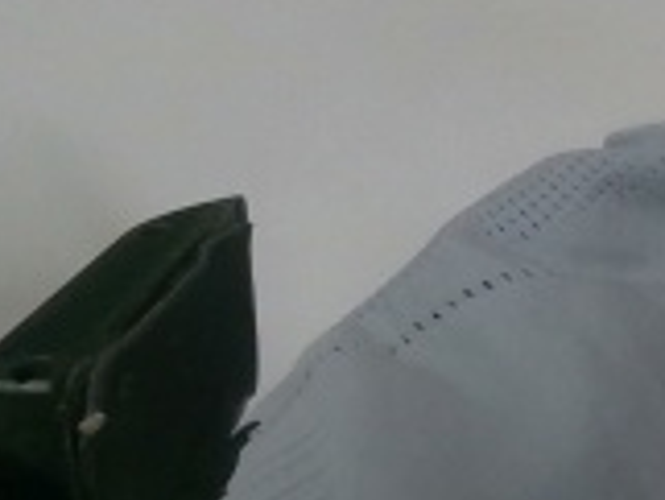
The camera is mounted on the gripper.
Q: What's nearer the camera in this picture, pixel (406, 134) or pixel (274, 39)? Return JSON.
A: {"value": "pixel (406, 134)"}
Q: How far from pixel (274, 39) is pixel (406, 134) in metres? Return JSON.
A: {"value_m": 0.076}
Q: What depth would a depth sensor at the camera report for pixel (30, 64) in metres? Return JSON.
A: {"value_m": 0.359}
